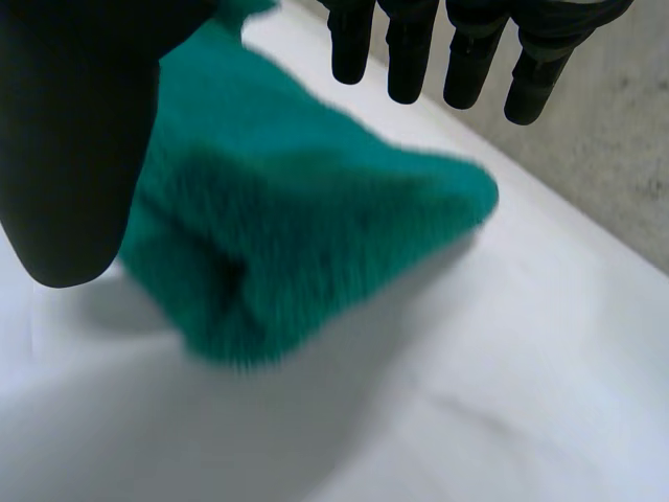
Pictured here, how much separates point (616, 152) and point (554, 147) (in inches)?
2.87

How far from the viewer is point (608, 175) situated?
0.530 metres

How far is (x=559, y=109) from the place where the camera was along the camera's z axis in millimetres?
556

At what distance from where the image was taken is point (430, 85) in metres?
0.665

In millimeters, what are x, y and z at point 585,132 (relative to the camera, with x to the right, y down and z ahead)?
(337, -152, 540)

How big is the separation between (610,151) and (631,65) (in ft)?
0.336

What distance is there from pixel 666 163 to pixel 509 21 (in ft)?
0.913

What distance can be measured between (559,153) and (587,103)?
0.069 metres

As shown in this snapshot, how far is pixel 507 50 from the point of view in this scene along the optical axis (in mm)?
586

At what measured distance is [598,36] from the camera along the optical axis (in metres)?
0.516

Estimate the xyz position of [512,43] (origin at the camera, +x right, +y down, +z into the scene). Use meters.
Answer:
(0.258, -0.290, 0.580)

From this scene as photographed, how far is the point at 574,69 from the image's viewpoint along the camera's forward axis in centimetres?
53.8

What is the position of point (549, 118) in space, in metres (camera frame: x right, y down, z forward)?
(0.302, -0.178, 0.566)

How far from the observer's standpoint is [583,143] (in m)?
0.543

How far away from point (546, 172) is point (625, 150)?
94mm

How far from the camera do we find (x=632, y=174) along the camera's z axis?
1.686 ft

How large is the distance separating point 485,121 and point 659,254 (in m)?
0.288

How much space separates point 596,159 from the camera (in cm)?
53.7
